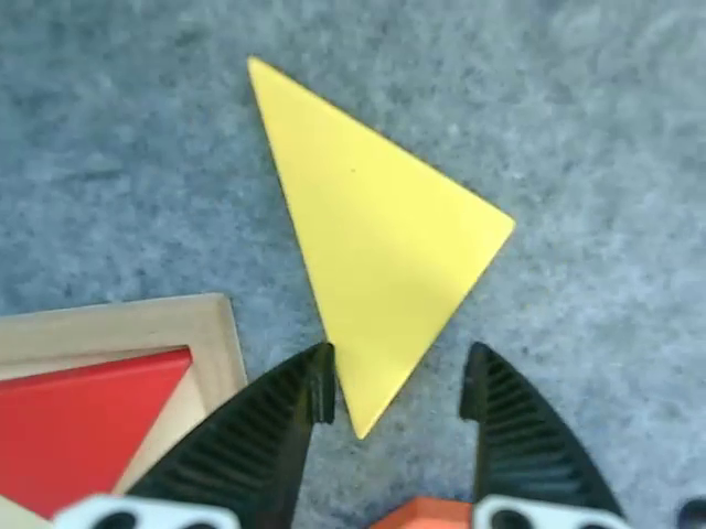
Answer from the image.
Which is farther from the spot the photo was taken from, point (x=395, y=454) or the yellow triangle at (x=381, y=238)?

I think point (x=395, y=454).

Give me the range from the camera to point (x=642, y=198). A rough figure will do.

It's about 0.12 meters away.

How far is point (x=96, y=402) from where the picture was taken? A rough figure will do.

Depth: 0.13 meters.

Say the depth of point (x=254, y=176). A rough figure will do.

The depth is 0.12 meters.

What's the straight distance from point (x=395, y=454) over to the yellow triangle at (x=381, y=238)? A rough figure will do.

About 0.06 meters apart.

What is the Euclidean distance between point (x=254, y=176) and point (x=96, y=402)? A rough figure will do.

0.07 meters or so.

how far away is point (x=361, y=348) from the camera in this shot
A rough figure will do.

The camera is 0.12 meters from point (x=361, y=348).

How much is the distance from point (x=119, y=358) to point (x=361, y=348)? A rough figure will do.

~0.06 meters

